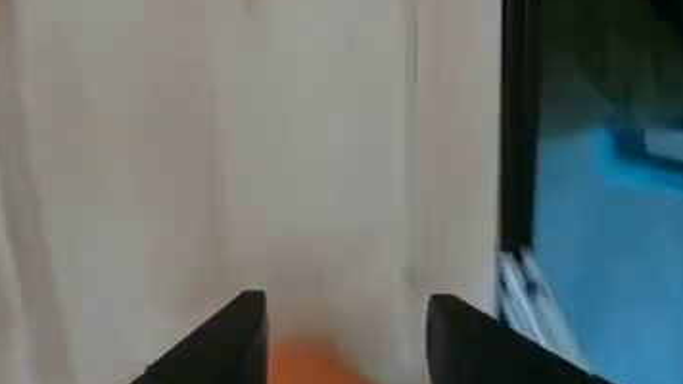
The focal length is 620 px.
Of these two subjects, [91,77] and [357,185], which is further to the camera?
[357,185]

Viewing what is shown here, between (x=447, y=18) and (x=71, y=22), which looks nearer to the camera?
(x=71, y=22)

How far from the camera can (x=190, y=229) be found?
271mm

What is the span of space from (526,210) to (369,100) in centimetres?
11.0

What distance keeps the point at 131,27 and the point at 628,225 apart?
96.2 centimetres

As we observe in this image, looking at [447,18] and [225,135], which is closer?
[225,135]

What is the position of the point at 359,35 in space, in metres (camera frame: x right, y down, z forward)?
(0.008, -0.071, 0.287)

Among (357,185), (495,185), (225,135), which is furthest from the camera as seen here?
(495,185)

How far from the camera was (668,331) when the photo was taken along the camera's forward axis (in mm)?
1075

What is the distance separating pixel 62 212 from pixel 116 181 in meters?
0.03

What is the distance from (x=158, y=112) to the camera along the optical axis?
25.8 centimetres

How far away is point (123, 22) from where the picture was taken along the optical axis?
0.25 m

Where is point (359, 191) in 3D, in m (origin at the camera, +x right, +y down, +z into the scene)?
(0.008, 0.000, 0.300)

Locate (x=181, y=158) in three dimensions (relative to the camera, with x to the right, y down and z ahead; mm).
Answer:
(-69, -14, 265)

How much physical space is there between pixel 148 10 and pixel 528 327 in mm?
255

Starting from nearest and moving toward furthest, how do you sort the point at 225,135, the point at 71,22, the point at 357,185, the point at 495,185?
1. the point at 71,22
2. the point at 225,135
3. the point at 357,185
4. the point at 495,185

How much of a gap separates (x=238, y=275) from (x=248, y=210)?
0.101ft

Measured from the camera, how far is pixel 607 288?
41.16 inches

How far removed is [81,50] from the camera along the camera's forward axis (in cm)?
24.3

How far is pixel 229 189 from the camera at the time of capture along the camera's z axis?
0.903ft

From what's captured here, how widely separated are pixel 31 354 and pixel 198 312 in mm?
73

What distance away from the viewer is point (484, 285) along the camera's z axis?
337 millimetres

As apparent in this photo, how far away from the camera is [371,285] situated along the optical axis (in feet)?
1.02
